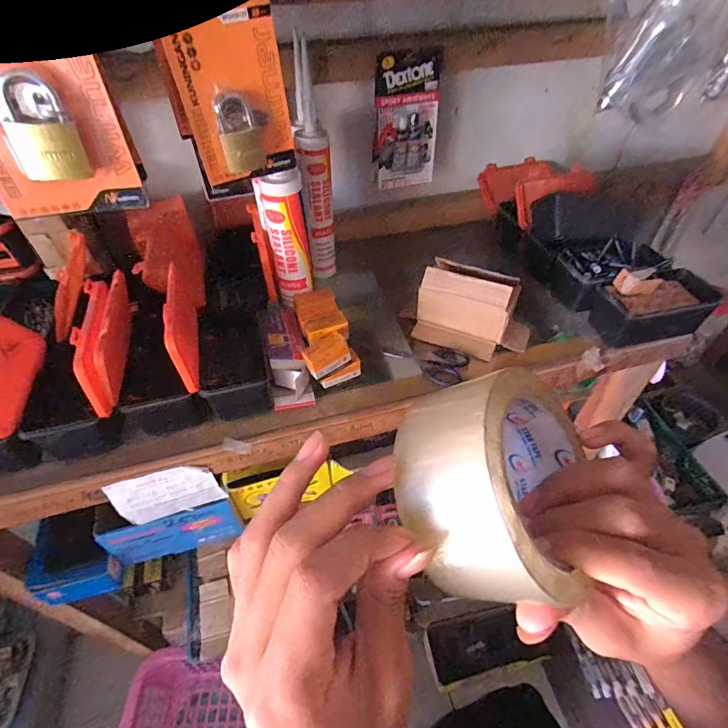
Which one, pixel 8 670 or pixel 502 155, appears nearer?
pixel 502 155

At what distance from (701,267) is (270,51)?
4.755 ft

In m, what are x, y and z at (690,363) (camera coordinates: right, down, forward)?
(0.896, -0.001, 1.135)

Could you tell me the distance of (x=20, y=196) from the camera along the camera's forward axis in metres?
0.219

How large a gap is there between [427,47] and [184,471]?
63.8cm

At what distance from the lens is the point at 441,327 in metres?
0.580

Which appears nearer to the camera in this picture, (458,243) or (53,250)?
(53,250)

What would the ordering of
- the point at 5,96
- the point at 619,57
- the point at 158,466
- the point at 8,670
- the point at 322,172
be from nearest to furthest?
the point at 5,96 → the point at 619,57 → the point at 158,466 → the point at 322,172 → the point at 8,670

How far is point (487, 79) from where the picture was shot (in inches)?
25.79

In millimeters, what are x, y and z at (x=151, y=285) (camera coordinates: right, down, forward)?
(-258, -95, 502)

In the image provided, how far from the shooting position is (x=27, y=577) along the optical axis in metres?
0.573

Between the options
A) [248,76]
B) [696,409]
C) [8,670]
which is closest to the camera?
[248,76]

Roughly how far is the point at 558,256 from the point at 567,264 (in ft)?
0.070

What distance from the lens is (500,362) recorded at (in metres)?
0.545

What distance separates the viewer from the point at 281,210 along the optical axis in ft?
1.531

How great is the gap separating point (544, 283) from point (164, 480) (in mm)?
612

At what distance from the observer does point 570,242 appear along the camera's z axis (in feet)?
2.013

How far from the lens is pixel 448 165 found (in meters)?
0.753

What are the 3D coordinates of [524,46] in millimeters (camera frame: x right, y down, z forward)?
(243, -482, 627)

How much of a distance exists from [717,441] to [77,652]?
1.890m

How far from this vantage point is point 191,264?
59.0 cm

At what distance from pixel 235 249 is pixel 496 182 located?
1.617 feet

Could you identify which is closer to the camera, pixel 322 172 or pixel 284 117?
pixel 284 117
